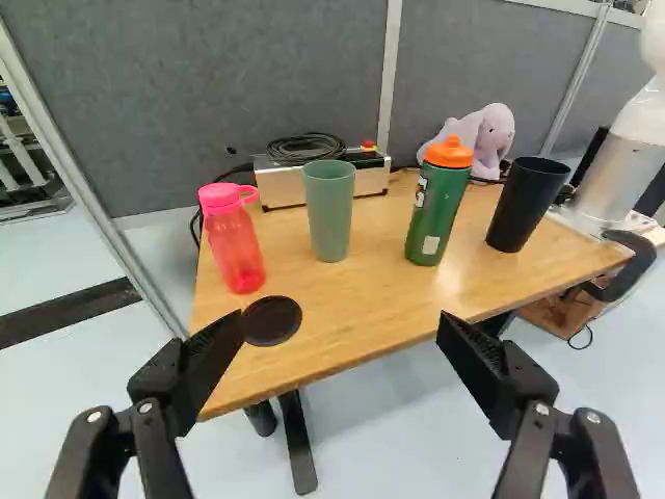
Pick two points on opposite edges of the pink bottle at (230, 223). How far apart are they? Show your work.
Real size ≈ 17.8 cm
Edge pixels: (227, 183), (237, 294)
Apparent size = √((237 − 227)² + (294 − 183)²) = 111 px
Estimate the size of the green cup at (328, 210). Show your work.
Real size ≈ 18.4 cm
Edge pixels: (328, 160), (328, 261)
Apparent size = 261 − 160 = 101 px
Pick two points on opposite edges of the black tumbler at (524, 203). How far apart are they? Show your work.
Real size ≈ 8.3 cm
Edge pixels: (502, 191), (543, 214)
Apparent size = √((543 − 502)² + (214 − 191)²) = 47 px
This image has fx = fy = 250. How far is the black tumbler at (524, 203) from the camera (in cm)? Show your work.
Depth = focal length × real size / apparent size = 250 × 8.3 / 47 = 44.1 cm
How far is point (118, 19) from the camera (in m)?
0.48
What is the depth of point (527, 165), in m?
0.47
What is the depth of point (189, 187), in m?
0.73
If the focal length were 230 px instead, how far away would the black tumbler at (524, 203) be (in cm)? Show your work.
Depth = focal length × real size / apparent size = 230 × 8.3 / 47 = 40.6 cm
